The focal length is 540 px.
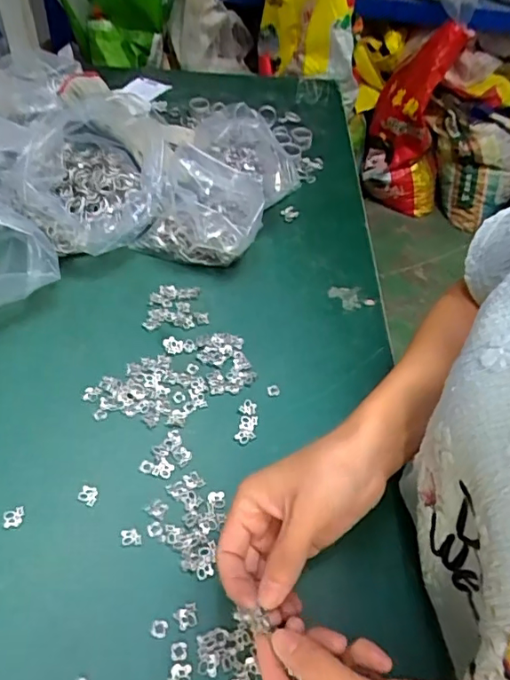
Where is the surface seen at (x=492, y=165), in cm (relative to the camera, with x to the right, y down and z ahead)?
(77.7, -57.1, 175.0)

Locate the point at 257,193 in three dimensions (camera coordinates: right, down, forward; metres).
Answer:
(0.002, -0.159, 0.581)

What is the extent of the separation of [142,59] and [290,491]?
1.78 meters

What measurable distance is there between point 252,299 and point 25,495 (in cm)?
26.3

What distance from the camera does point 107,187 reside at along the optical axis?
55.5 cm

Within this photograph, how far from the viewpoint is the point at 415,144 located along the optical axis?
1756mm

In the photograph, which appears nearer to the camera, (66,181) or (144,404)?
(144,404)

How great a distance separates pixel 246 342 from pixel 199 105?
0.41m

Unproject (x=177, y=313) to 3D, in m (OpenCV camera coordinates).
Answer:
(-0.074, -0.025, 0.507)

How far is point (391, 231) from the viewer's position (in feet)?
5.77

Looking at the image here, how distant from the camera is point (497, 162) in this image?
5.724 feet

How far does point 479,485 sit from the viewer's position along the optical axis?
23.9 cm

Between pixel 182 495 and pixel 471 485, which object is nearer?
pixel 471 485

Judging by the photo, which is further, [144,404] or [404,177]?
[404,177]

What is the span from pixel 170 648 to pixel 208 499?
0.10 meters

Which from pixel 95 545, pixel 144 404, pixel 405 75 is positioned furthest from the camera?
pixel 405 75

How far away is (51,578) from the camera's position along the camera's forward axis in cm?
35.5

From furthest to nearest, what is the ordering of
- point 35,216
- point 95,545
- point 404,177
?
point 404,177
point 35,216
point 95,545

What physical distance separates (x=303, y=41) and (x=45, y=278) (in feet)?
4.68

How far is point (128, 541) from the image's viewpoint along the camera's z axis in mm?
370

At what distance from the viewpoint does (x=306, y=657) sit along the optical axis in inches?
10.48

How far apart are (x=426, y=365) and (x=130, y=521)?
23.6cm

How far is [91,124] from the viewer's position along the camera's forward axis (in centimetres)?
55.8
